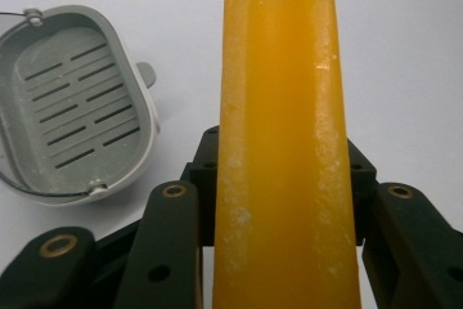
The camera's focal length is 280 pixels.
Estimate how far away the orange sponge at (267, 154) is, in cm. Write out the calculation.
True span: about 3.5 cm
Edge pixels: (217, 154), (347, 154)
Span in pixels = 347 - 217 = 130 px
Depth = focal length * true span / span in pixels = 280 * 3.5 / 130 = 7.5 cm
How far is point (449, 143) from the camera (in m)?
0.285
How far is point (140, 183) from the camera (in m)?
0.204
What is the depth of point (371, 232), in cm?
8.0
